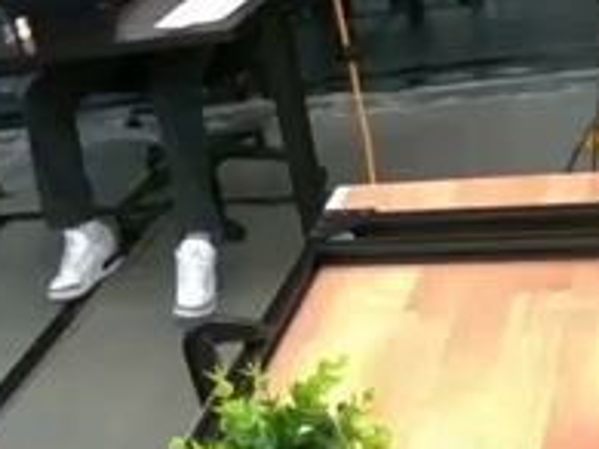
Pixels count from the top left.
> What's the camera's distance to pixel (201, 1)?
around 2.22 m
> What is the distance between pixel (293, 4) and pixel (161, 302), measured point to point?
around 0.80 m
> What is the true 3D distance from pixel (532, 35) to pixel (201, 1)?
around 1.70 m
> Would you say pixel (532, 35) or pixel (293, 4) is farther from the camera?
pixel (532, 35)
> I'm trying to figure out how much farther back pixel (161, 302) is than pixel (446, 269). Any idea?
around 1.63 m
